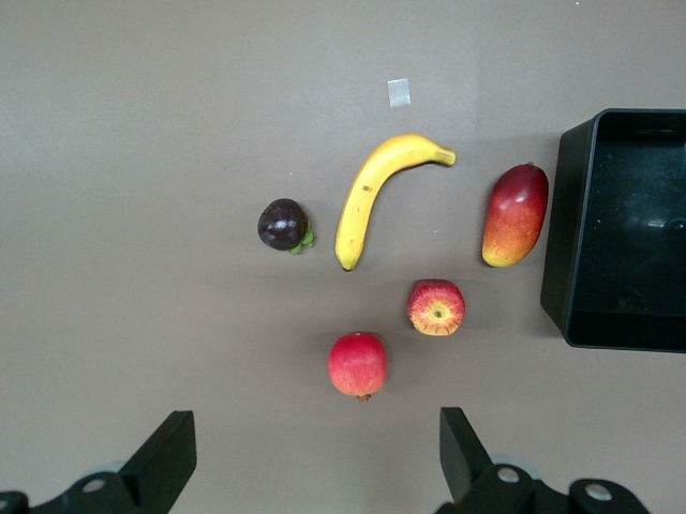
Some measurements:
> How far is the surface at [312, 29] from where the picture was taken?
48.3 centimetres
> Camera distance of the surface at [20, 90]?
52.6 centimetres
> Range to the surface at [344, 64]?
48.9 centimetres
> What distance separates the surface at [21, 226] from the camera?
56.6 centimetres
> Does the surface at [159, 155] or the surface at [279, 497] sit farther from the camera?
The surface at [279, 497]
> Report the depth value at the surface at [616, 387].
54.1 centimetres
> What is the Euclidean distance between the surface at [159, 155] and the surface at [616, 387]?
66.7 centimetres
